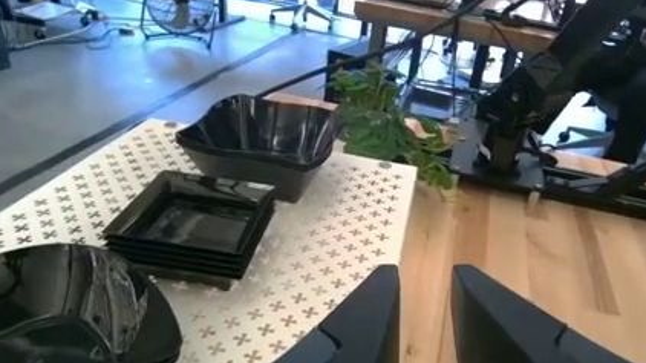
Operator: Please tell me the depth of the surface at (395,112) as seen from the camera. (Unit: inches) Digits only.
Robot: 24.1
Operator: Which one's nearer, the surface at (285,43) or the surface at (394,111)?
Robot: surface at (394,111)
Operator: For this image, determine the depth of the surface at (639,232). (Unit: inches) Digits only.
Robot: 22.6
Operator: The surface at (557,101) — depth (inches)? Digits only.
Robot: 22.5
